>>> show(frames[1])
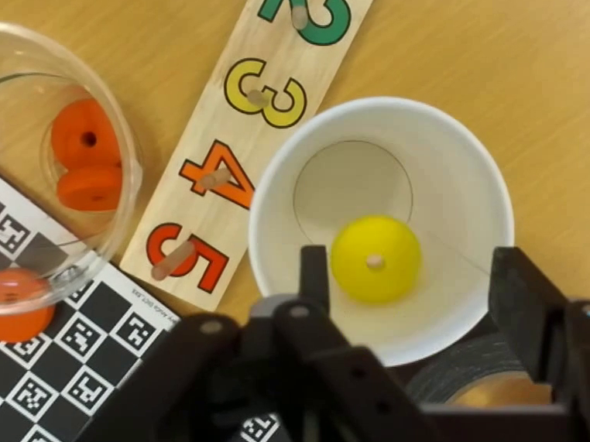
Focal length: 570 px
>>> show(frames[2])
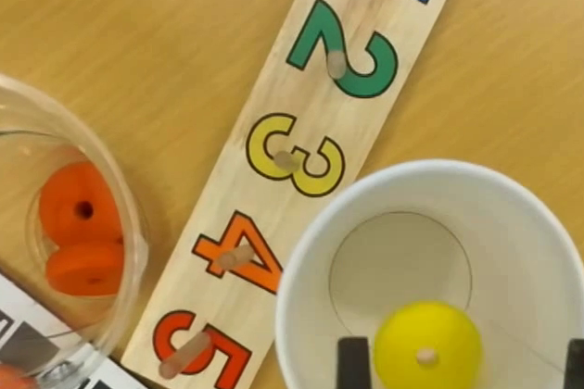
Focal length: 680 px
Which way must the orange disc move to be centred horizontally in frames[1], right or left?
right

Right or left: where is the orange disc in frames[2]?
left

